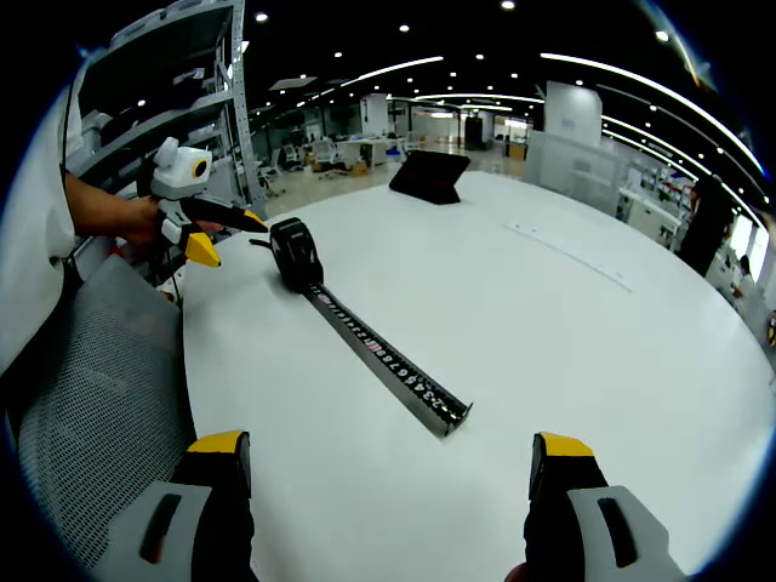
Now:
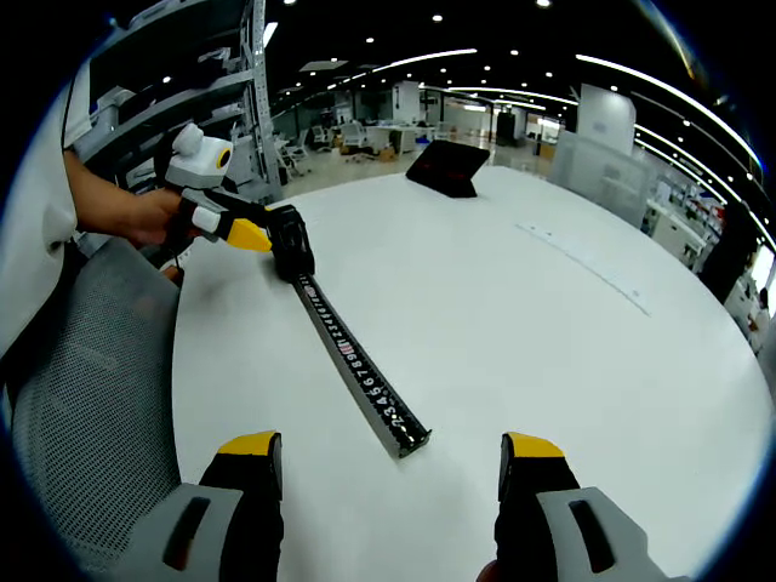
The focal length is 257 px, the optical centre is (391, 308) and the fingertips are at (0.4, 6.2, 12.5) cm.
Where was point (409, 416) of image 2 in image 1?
[448, 396]
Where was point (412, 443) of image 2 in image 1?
[456, 419]
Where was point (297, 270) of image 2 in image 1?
[307, 281]
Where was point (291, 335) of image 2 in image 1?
[310, 339]
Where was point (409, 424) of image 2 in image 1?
[449, 404]
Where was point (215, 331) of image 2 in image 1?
[228, 343]
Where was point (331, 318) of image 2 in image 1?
[352, 321]
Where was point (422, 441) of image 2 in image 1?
[463, 417]
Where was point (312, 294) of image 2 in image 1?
[327, 301]
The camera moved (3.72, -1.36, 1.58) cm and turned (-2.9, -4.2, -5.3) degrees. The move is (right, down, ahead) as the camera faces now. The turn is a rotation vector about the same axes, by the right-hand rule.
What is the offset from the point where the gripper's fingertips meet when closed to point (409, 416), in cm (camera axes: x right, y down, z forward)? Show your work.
In image 1: (448, 396)
Lens distortion: small
Without the rotation = (448, 396) rotated by (2.9, 4.2, 5.3) degrees = (459, 389)
Shift in x = 459 - 409 = 50 px
Pixels from centre = 459 - 391 = 68 px
Depth = (focal length × move right - pixels from centre × move ahead) / shift = (257 × 3.72 - 68 × 1.58) / 50 = (956.04 - 107.44) / 50 = 848.6 / 50 = 17.0 cm
Right of the camera ≈ 1.3 cm
Down from the camera ≈ 7.6 cm
From the fingertips = (right, down, depth) - fingertips = (1.3, 7.6, 17.0) - (0.4, 6.2, 12.5) = (0.9, 1.4, 4.5) cm
Is that point where the fingertips would close? no
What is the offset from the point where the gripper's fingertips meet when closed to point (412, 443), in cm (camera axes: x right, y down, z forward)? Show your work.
In image 1: (456, 419)
Lens distortion: small
Without the rotation = (456, 419) rotated by (2.9, 4.2, 5.3) degrees = (465, 412)
Shift in x = 465 - 412 = 53 px
Pixels from centre = 465 - 391 = 74 px
Depth = (focal length × move right - pixels from centre × move ahead) / shift = (257 × 3.72 - 74 × 1.58) / 53 = (956.04 - 116.92) / 53 = 839.12 / 53 = 15.8 cm
Right of the camera ≈ 1.4 cm
Down from the camera ≈ 9.2 cm
From the fingertips = (right, down, depth) - fingertips = (1.4, 9.2, 15.8) - (0.4, 6.2, 12.5) = (1.0, 3.0, 3.3) cm
Is that point where the fingertips would close? no
